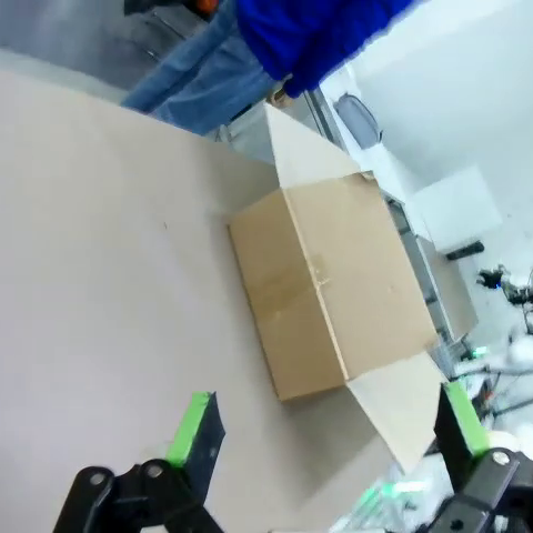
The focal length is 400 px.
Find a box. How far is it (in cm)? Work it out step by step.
Position in the image: (337, 300)
Opposite edges: (252, 311), (410, 265)
Size in the image = sqrt((410 - 252)^2 + (311 - 265)^2) = 165 px
Actual size: about 20.8 cm
Distance = focal length * actual size / size in the image = 400 * 20.8 / 165 = 50.4 cm
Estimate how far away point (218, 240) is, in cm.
50.6
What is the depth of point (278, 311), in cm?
48.8
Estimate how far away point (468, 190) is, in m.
2.17
